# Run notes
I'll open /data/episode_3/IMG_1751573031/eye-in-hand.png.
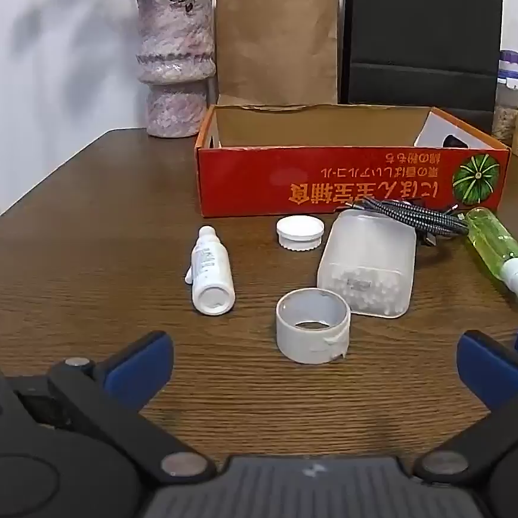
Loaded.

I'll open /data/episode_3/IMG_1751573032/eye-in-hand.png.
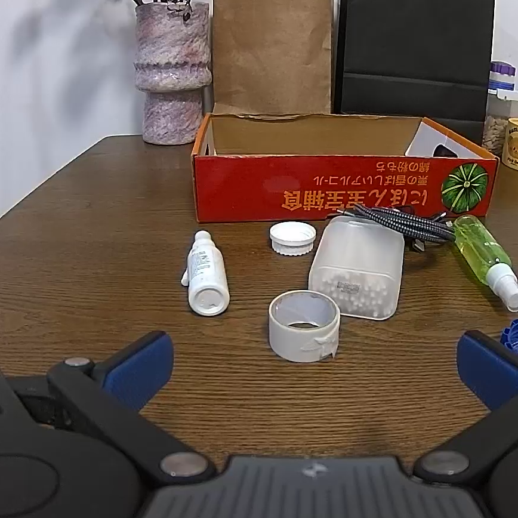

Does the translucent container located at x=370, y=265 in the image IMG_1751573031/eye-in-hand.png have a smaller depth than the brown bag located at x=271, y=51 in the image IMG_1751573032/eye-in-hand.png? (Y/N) Y
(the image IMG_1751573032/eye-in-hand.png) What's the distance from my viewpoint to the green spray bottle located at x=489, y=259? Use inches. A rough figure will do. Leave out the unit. 14
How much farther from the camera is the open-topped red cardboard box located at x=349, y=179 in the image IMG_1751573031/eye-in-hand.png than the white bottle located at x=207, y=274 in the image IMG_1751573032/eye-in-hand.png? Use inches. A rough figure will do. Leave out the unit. 5
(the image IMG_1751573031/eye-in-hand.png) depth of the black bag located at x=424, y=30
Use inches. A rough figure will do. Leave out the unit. 25
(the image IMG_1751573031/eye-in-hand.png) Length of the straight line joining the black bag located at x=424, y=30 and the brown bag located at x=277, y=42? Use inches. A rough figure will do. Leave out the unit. 9
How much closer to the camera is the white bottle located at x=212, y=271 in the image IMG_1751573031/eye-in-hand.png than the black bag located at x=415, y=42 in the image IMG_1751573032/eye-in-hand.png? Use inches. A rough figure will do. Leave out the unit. 15
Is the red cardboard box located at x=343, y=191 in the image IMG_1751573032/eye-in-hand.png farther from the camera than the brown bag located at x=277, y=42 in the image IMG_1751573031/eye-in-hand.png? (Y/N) N
